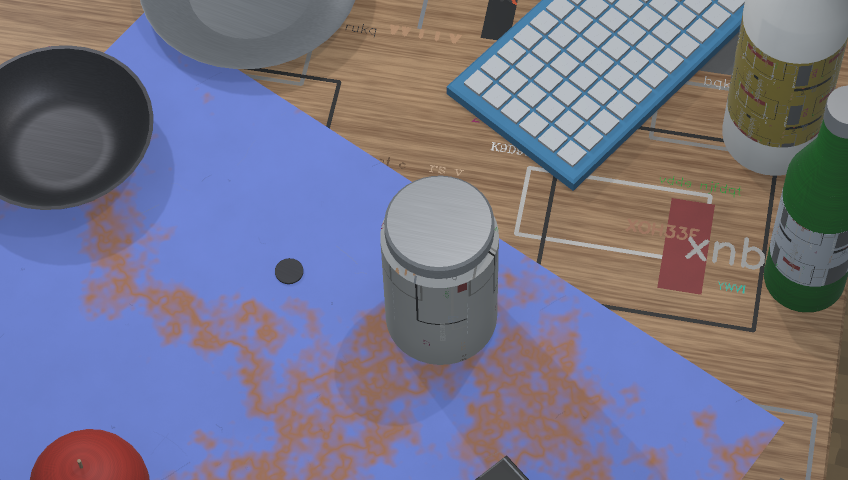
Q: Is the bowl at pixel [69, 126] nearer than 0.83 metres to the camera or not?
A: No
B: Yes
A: A
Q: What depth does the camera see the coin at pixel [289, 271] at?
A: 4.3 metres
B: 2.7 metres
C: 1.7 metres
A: C
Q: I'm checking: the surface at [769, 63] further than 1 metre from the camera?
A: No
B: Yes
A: B
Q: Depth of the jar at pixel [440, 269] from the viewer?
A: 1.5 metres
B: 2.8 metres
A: A
